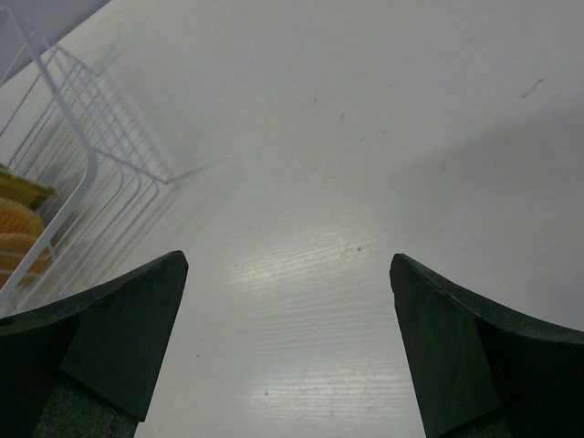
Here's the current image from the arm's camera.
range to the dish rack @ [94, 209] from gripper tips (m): 0.42
